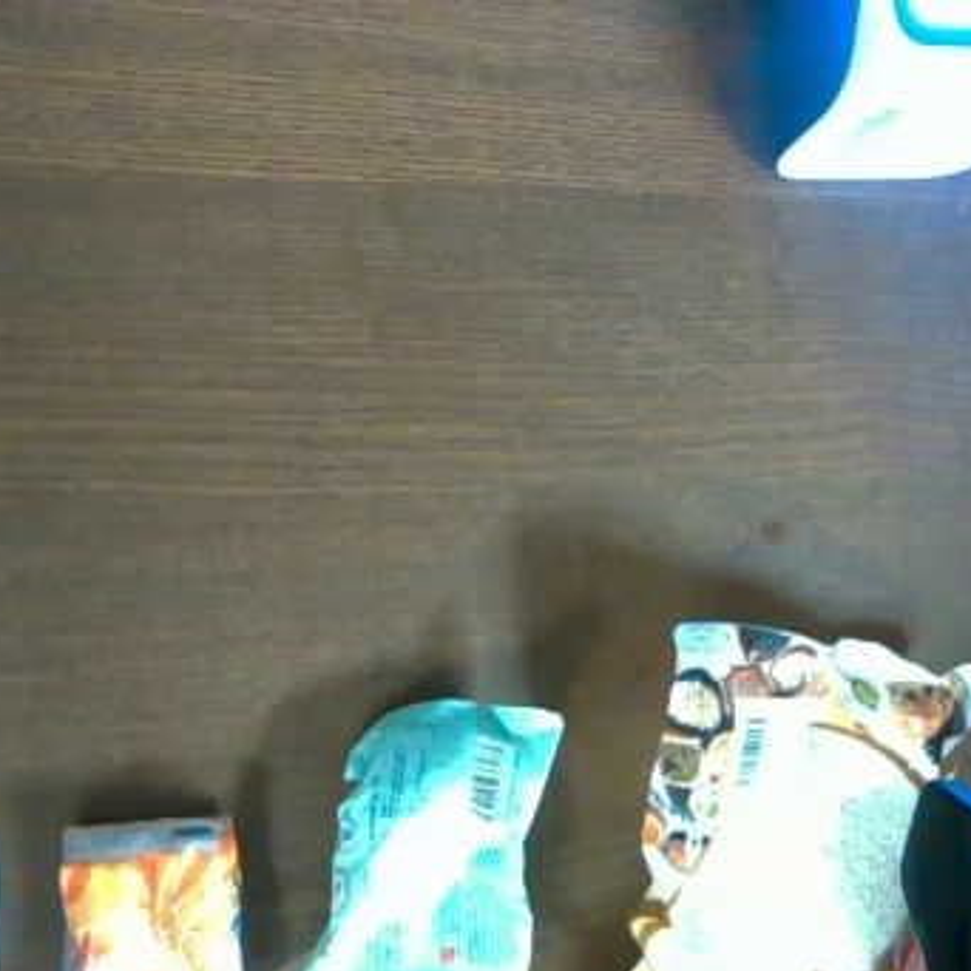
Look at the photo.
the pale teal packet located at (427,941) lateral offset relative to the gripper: left by 0.4 inches
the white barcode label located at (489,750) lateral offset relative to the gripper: right by 0.4 inches
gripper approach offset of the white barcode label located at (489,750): 6.2 inches
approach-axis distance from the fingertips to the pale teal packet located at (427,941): 5.1 inches
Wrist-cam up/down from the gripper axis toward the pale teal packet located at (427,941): down
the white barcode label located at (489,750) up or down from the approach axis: down
